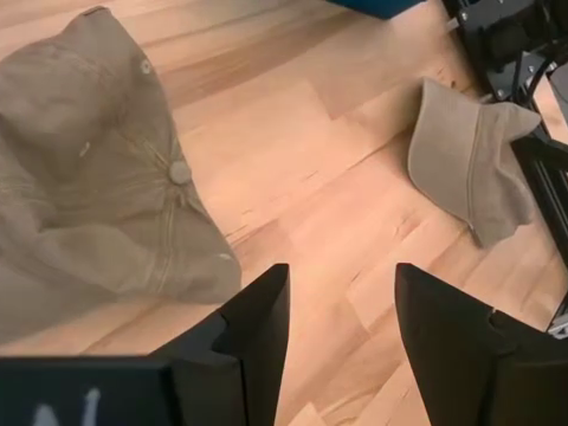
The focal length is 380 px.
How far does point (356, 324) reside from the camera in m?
0.345

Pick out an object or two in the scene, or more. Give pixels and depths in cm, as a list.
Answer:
- tan hat (71, 202): 24.8 cm

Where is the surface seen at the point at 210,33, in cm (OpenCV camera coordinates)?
(-6.0, -14.7, 31.9)

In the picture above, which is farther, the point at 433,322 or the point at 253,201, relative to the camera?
the point at 253,201

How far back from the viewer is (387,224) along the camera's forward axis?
14.98 inches

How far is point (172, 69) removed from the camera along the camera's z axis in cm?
29.9

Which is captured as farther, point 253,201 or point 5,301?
point 253,201

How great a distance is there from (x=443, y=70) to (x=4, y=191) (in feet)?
1.514

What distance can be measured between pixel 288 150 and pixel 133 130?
12.6 cm

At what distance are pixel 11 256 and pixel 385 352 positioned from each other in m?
0.301

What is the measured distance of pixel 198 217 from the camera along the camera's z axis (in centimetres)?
28.9

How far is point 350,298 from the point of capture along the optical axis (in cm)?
34.5

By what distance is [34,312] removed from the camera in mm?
227

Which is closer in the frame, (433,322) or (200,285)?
(433,322)

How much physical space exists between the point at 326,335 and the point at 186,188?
169 mm

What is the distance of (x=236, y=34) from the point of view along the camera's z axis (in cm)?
33.1

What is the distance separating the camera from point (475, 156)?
0.394 meters

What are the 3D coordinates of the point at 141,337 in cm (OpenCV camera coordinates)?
(-9.4, 8.3, 26.0)
